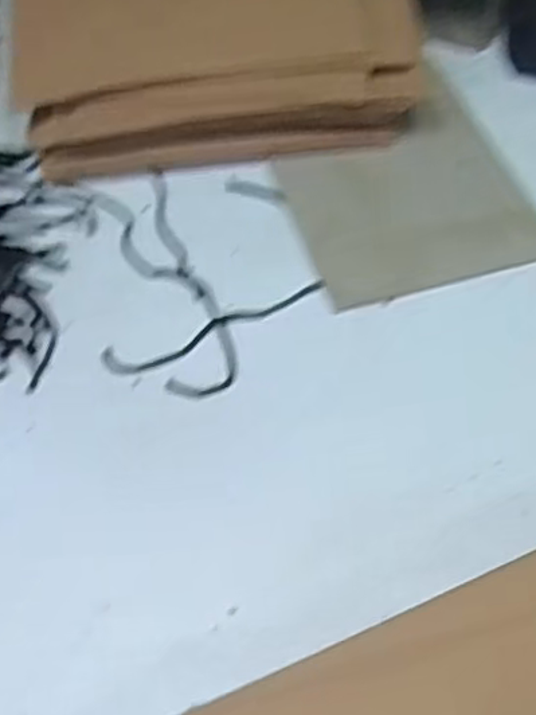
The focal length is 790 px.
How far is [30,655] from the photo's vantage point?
49.0 centimetres

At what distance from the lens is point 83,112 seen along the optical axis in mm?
827

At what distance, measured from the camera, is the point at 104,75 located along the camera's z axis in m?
0.84

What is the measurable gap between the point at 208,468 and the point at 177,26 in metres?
0.47

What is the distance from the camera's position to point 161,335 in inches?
26.47

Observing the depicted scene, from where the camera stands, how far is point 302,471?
584 millimetres

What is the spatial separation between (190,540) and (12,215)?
38.7cm

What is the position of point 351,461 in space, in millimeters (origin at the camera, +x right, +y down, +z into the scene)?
(63, 81, 592)

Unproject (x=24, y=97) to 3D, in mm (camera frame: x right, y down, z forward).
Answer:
(-227, -229, 824)

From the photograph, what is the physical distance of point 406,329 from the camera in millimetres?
667

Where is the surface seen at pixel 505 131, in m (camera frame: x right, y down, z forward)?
(0.233, -0.207, 0.842)

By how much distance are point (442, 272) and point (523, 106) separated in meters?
0.25

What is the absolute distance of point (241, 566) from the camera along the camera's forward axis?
52.8 cm

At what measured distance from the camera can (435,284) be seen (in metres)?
0.69

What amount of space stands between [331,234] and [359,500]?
10.35 inches

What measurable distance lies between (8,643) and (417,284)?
17.03 inches

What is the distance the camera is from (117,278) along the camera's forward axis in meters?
0.72
